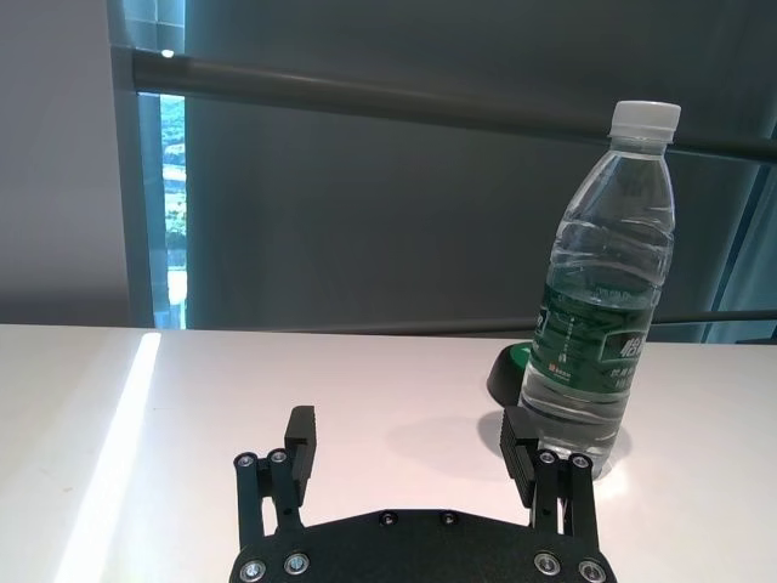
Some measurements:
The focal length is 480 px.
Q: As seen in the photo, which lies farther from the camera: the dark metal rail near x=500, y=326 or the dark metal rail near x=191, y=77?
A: the dark metal rail near x=500, y=326
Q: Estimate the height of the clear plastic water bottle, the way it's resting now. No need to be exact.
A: approximately 22 centimeters
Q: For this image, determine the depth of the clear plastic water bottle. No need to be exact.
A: approximately 25 centimeters
